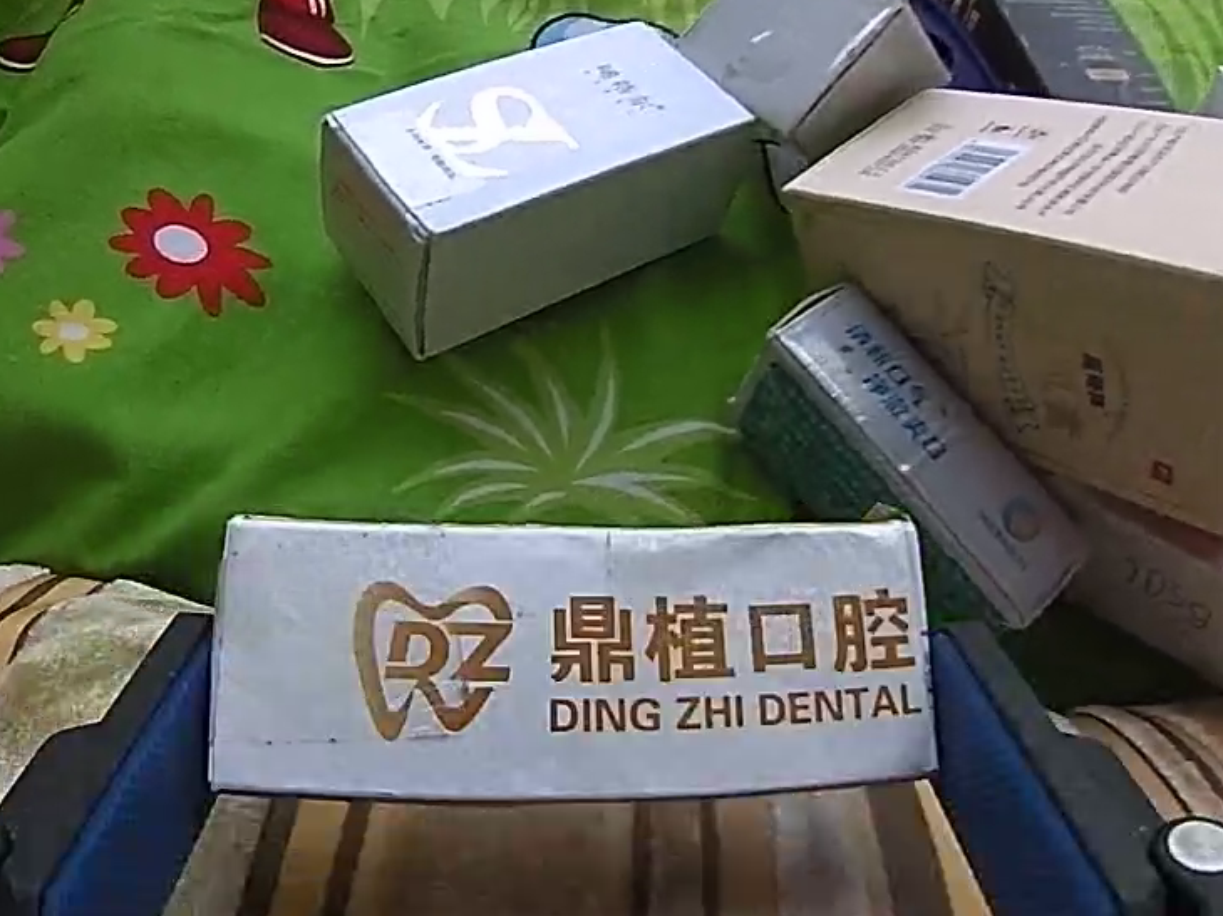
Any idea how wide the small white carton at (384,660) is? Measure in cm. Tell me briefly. Probably around 2.9 centimeters.
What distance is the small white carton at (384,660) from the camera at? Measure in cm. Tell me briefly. Somewhere near 10.3 centimeters.
